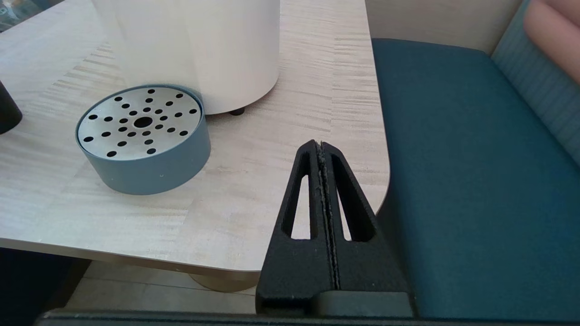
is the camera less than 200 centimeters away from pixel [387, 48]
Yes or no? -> Yes.
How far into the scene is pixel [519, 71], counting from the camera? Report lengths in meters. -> 1.058 meters.
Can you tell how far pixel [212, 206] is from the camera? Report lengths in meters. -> 0.280 meters.
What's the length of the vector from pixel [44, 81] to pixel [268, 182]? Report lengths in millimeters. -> 397 millimeters.
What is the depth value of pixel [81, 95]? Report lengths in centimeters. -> 40.7 centimeters.
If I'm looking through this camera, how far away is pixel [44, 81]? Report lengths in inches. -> 17.1 inches.
